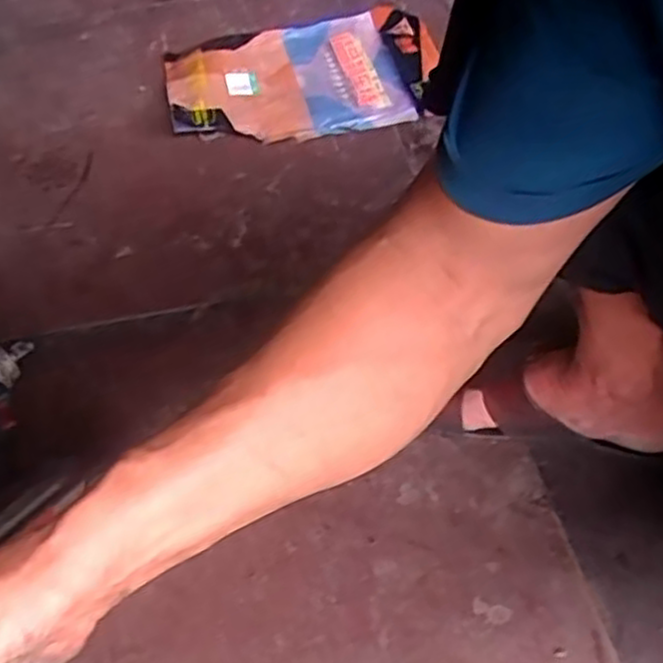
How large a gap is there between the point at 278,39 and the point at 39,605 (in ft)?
2.724

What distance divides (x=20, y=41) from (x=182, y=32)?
0.775ft

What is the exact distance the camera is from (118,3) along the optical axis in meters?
1.030

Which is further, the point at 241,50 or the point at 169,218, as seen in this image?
the point at 241,50

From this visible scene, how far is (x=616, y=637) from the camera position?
0.515 metres

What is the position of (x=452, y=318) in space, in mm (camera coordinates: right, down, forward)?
(54, -6, 336)

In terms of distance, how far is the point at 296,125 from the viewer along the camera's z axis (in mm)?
854

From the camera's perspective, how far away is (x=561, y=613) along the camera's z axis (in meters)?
0.525

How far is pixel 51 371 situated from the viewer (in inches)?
25.68

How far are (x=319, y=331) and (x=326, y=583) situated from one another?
0.284 m

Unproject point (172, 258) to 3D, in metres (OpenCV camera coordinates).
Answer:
(-0.161, -0.074, 0.754)

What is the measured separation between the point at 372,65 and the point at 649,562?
0.646 meters

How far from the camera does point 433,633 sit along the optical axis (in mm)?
522

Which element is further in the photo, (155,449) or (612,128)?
(155,449)

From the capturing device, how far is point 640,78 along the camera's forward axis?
256mm

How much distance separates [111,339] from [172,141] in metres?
0.284

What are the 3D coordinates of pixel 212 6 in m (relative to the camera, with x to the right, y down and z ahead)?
(-0.162, -0.442, 1.016)

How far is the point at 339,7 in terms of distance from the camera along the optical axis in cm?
100.4

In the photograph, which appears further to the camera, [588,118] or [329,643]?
[329,643]

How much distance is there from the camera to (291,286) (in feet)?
2.402

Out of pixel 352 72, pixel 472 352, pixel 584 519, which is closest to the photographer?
pixel 472 352

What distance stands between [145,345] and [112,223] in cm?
17.3

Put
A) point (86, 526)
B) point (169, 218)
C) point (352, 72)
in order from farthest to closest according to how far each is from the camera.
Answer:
1. point (352, 72)
2. point (169, 218)
3. point (86, 526)
